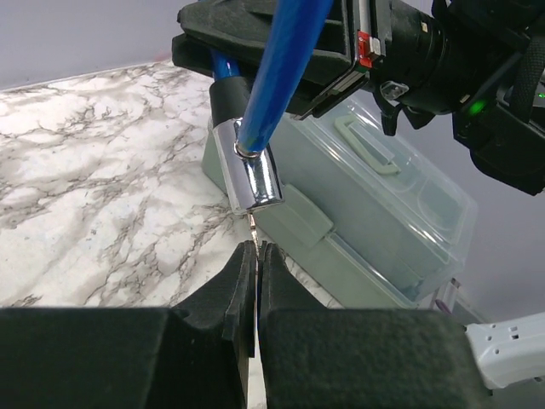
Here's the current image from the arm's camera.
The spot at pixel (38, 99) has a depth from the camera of 21.5 inches.
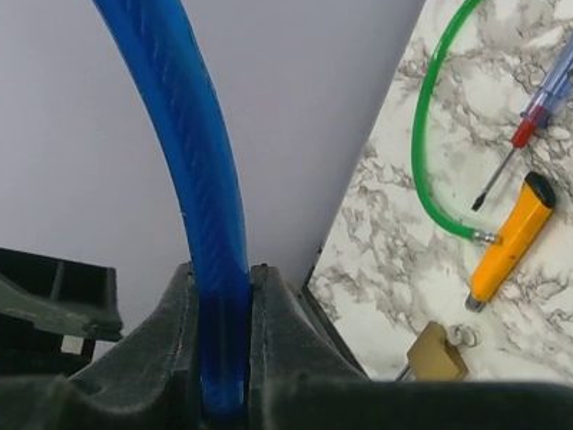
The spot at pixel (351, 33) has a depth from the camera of 31.5 inches.
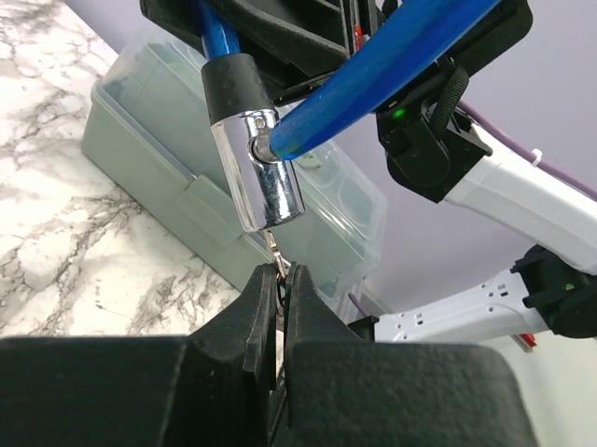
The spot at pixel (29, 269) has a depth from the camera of 15.4 inches.
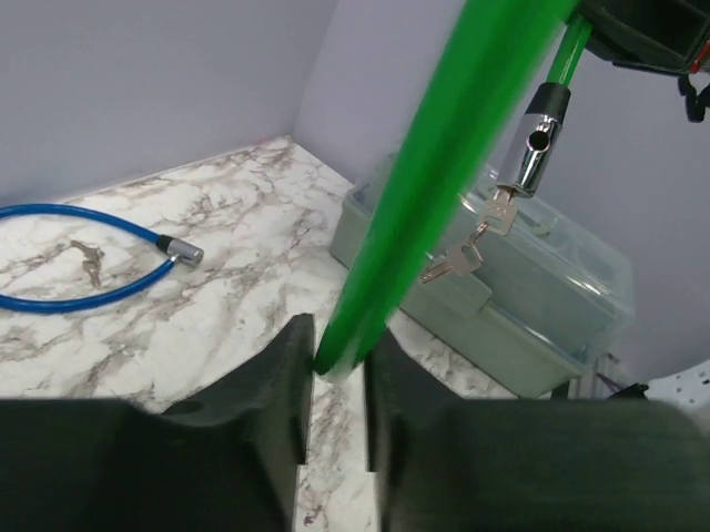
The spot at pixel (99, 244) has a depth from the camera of 21.6 inches.
